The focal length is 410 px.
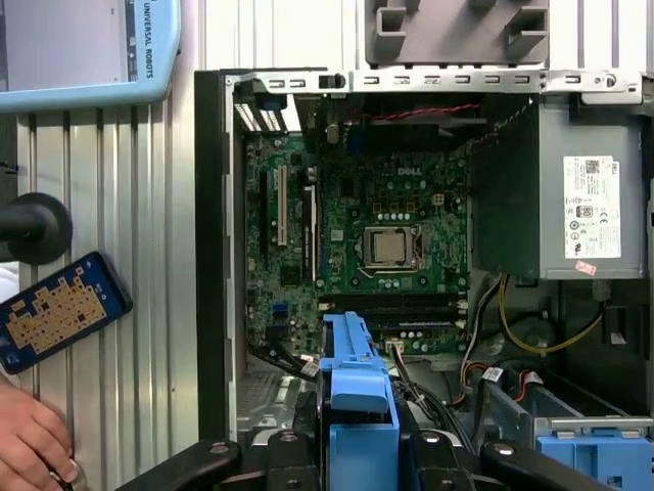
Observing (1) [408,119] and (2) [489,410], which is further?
(2) [489,410]

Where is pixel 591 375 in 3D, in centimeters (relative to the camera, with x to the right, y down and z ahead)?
(25.8, 12.3, 39.0)

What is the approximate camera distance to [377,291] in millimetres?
447

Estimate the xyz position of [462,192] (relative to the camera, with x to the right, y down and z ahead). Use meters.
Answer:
(0.150, -0.063, 0.446)

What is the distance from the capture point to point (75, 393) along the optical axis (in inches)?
18.40

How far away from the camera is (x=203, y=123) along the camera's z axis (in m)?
0.29

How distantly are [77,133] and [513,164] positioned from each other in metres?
0.47

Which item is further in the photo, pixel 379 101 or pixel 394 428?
pixel 379 101

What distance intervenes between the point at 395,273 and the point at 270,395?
184mm

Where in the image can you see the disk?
(353, 357)

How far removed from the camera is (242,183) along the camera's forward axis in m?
0.44

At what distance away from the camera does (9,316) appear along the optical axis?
1.497 feet

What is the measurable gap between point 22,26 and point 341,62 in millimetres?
351

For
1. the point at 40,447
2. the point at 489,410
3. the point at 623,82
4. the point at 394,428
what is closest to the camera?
the point at 394,428

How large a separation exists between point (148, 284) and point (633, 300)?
47.5 centimetres

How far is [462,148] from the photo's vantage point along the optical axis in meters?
0.45

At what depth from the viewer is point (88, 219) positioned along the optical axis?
1.526 ft

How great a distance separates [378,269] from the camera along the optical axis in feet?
1.47
